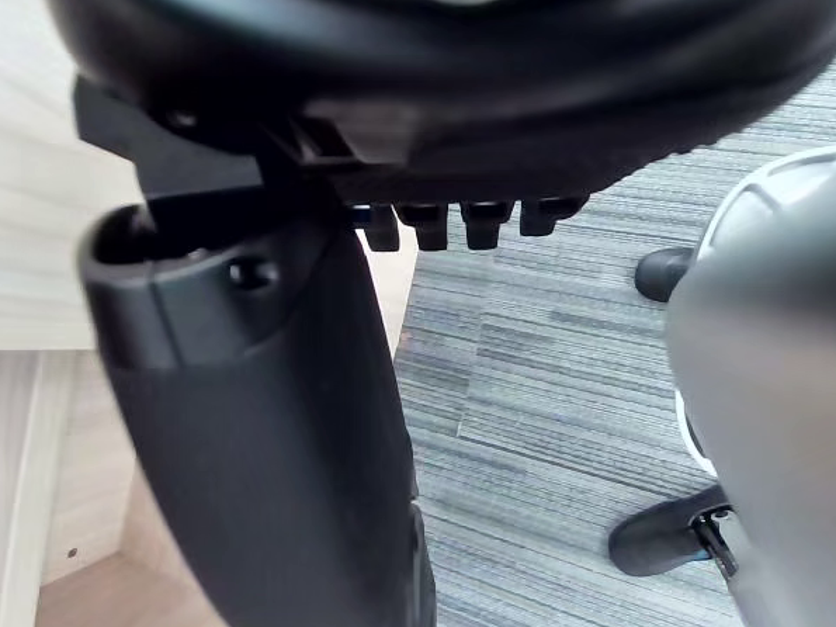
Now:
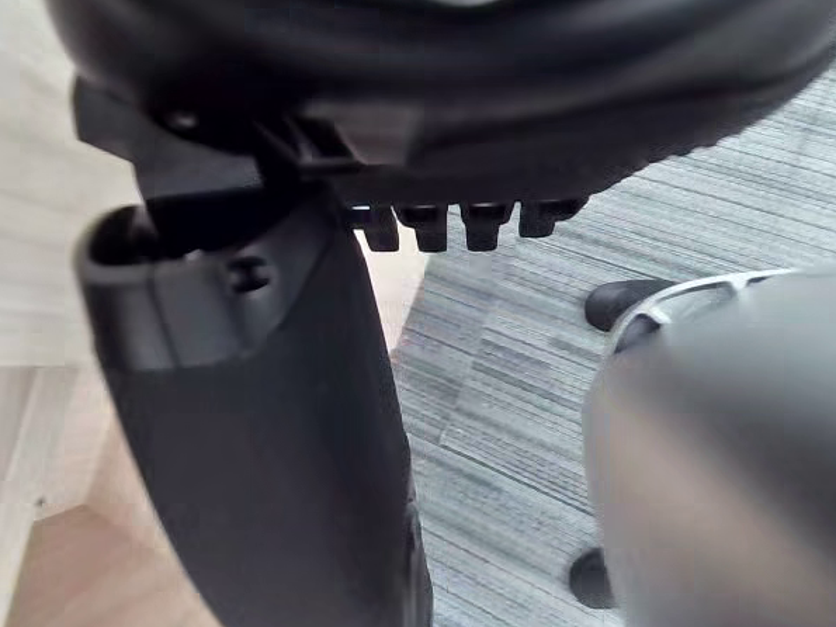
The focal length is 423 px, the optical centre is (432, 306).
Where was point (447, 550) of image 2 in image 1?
[480, 541]
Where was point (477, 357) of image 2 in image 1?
[481, 343]
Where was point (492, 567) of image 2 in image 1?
[529, 552]
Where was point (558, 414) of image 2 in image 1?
[570, 386]
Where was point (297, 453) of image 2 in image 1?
on the gripper
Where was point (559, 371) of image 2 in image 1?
[564, 343]
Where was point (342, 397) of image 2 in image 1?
on the gripper
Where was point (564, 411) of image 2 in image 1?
[575, 382]
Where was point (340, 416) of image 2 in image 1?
on the gripper
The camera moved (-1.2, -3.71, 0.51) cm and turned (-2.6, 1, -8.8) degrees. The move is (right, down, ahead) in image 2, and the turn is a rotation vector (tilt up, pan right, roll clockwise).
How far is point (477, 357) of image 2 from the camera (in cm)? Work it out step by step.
In image 1: (481, 343)
Lens distortion: small
Without the rotation = (481, 343) rotated by (2.6, -1, 8.8) degrees = (469, 330)
Parallax in y = 330 - 357 = -27 px
Pixels from centre = 330 - 306 = 24 px
Depth = (focal length · move down - pixels from centre · move ahead) / parallax = (423 · (-3.71) - 24 · 0.51) / (-27) = (-1569.33 - 12.24) / (-27) = -1581.57 / (-27) = 58.6 cm
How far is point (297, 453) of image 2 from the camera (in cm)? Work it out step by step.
In image 1: it moves with the camera, so can't triangulate
Depth by eye ≈ 6.1 cm
